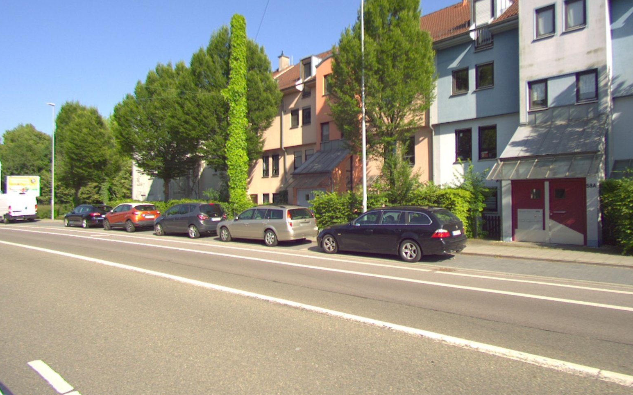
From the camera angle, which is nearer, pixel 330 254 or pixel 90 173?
pixel 330 254

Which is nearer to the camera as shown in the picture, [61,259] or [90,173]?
[61,259]

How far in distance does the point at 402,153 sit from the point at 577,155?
642cm

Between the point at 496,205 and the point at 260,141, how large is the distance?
43.7ft

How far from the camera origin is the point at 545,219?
539 inches

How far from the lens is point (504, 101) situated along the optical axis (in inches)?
677

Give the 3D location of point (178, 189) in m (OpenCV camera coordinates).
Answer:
(-12.14, -0.71, 36.34)

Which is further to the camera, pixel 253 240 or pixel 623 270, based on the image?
pixel 253 240

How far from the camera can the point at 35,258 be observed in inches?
443

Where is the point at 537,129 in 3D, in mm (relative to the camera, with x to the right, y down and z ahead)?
(8435, -2533, 15397)

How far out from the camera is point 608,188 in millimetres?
12649

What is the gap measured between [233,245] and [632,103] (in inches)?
618

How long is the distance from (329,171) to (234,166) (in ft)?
17.7

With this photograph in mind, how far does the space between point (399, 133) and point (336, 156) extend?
5.94 m

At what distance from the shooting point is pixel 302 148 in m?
26.7

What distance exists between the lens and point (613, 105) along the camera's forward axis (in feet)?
47.9

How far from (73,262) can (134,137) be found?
712 inches

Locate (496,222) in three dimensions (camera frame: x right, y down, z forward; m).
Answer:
(6.86, 0.91, 15.47)

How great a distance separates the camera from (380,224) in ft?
39.3

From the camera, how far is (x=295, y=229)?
48.7 feet

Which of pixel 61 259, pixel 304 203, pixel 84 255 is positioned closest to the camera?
pixel 61 259

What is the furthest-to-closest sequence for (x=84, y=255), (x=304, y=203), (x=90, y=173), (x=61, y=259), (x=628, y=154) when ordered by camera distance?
(x=90, y=173) → (x=304, y=203) → (x=628, y=154) → (x=84, y=255) → (x=61, y=259)

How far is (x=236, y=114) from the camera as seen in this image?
74.2 ft
